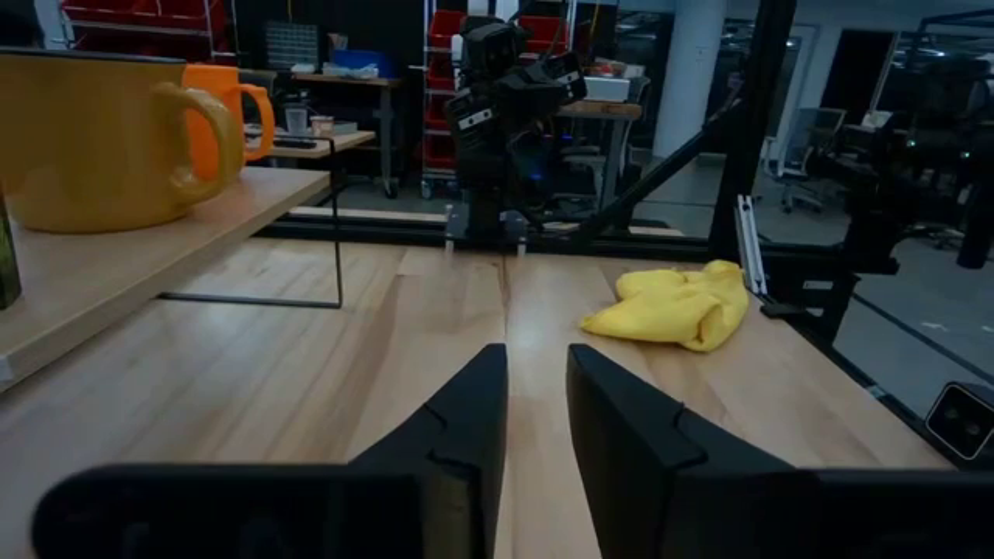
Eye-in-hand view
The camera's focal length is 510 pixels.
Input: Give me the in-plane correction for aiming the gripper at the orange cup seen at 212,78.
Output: 0.251 m left and 0.075 m up
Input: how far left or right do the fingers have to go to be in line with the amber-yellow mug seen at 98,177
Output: 0.236 m left
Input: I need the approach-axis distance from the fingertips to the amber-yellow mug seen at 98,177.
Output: 0.185 m
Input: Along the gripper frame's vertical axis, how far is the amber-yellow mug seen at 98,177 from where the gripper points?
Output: 0.017 m up
